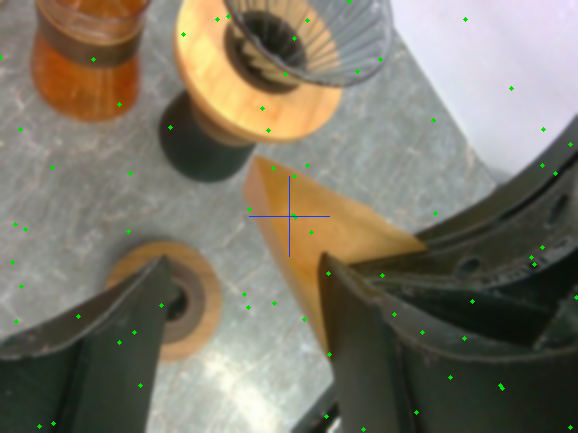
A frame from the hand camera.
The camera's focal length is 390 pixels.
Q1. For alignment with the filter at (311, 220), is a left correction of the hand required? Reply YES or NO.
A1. NO.

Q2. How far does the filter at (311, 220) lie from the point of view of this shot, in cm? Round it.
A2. 15 cm.

